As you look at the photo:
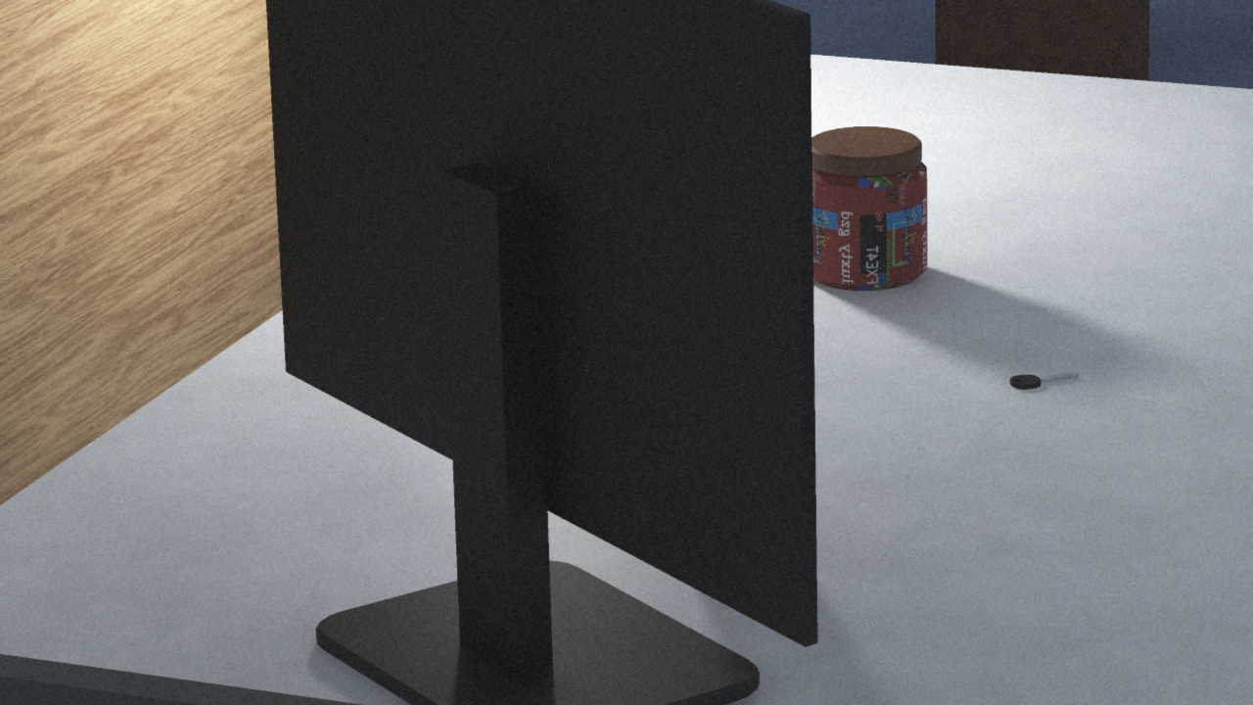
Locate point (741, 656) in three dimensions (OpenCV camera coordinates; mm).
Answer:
(62, 164, 2362)

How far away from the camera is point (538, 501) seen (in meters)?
2.323

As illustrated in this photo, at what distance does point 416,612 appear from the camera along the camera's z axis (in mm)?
2432

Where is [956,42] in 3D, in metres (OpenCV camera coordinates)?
(0.439, -0.412, 5.807)

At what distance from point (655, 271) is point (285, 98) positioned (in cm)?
37.6

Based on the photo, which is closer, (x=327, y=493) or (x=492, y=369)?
(x=492, y=369)

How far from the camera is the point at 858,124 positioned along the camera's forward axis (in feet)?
11.057

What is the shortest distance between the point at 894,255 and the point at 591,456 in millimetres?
730

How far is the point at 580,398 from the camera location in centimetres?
227.8

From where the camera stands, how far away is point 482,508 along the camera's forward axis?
2336mm

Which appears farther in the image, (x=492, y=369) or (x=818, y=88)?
(x=818, y=88)

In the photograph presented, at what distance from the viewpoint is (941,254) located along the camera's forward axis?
3.057 meters

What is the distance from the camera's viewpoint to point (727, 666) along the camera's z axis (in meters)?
2.349

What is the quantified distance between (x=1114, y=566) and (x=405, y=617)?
40.9 centimetres

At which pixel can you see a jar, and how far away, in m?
(868, 208), 2.958 m

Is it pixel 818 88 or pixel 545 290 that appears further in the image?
pixel 818 88

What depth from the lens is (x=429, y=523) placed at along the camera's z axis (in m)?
2.589

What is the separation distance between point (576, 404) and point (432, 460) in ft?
1.373
